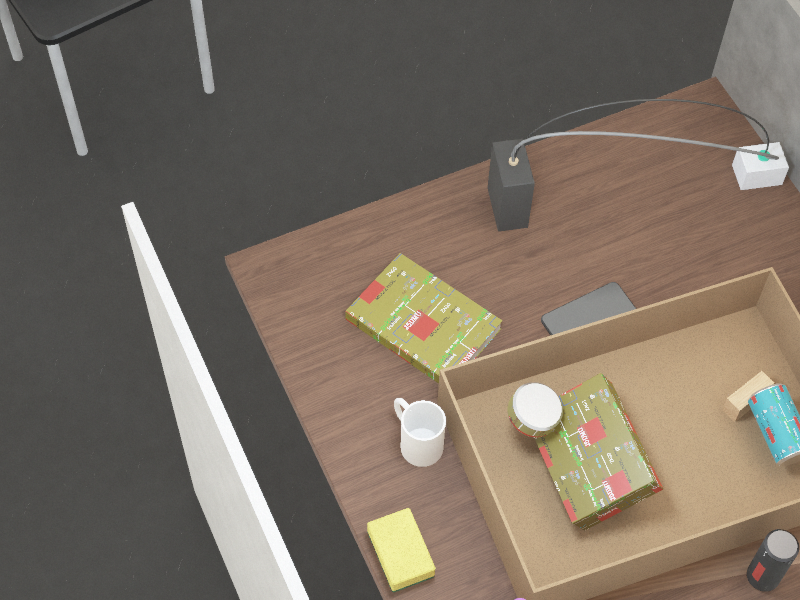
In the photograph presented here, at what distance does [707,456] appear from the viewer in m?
2.472

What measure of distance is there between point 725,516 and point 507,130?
175.0cm

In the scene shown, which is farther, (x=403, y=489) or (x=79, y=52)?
(x=79, y=52)

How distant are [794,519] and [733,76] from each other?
897 millimetres

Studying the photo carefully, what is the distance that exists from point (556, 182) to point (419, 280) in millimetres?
347

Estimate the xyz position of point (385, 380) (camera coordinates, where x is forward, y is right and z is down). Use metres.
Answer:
(2.541, -0.025, 0.137)

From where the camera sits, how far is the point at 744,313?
2.616 m

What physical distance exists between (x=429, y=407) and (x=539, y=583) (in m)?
0.329

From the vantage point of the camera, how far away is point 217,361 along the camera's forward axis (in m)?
3.583

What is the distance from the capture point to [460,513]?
241.7 centimetres

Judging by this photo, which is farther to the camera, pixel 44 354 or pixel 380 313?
pixel 44 354

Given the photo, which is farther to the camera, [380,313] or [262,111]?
[262,111]

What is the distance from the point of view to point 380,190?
3849mm

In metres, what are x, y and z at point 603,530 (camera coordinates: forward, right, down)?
(2.401, 0.327, 0.370)

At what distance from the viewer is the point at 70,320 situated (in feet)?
11.933

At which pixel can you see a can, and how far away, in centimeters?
[778,422], 240.7 centimeters

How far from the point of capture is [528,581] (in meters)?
2.234

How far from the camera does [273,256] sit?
8.756ft
